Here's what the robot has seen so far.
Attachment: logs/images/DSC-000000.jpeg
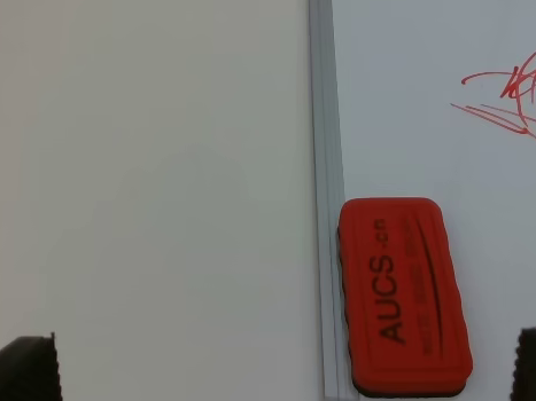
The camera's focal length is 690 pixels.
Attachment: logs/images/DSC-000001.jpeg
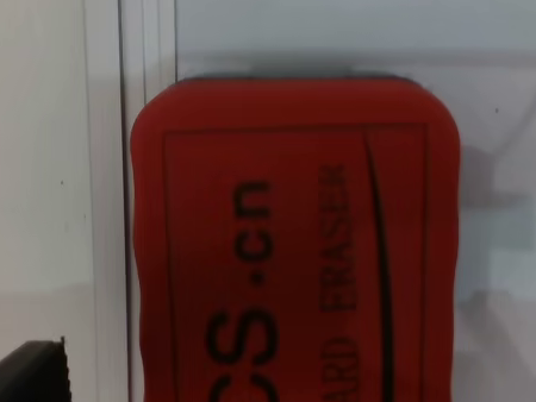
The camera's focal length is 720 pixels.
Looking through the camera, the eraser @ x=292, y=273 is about 12.2 centimeters away.
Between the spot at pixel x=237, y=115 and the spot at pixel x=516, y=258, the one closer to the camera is the spot at pixel x=237, y=115.
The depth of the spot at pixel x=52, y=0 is 13.0 centimeters.
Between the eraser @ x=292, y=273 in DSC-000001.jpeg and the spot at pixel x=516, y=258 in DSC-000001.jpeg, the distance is 4.8 centimeters.
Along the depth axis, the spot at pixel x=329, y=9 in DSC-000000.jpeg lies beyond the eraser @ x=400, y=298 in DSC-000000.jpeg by 16.1 centimeters.
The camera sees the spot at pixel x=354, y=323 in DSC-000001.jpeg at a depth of 12.4 centimeters.
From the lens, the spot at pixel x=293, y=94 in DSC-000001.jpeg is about 11.9 centimeters away.
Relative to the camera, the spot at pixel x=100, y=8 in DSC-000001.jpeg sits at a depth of 13.0 centimeters.
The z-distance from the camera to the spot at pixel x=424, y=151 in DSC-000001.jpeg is 11.9 centimeters.
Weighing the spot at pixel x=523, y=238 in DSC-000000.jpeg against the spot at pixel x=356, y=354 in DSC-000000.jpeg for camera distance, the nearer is the spot at pixel x=356, y=354 in DSC-000000.jpeg.
